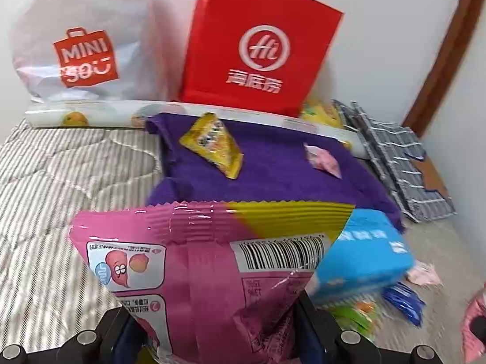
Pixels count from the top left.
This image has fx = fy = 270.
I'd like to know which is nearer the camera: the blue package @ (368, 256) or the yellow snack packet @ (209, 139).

Should be the blue package.

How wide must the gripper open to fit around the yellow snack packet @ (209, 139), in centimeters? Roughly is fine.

Just about 5 cm.

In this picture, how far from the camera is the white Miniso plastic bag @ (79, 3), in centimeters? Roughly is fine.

Close to 23 cm.

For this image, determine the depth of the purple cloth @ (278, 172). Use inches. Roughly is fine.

That's 15 in.

